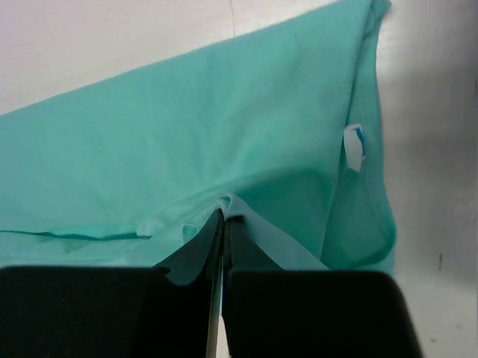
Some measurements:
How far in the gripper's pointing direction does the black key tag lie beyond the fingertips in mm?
Not in frame.
